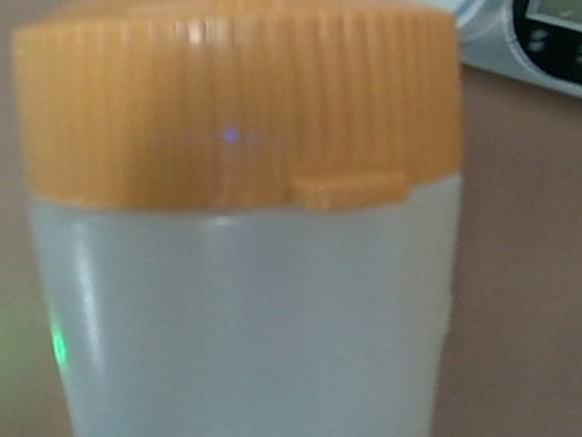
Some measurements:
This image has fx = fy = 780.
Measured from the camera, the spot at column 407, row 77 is 76 millimeters away.
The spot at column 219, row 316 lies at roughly 76 millimeters from the camera.
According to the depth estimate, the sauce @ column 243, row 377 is 77 millimeters from the camera.
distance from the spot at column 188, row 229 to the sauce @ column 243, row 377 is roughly 16 millimeters
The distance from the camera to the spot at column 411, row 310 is 254 millimeters.
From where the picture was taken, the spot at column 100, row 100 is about 73 millimeters away.
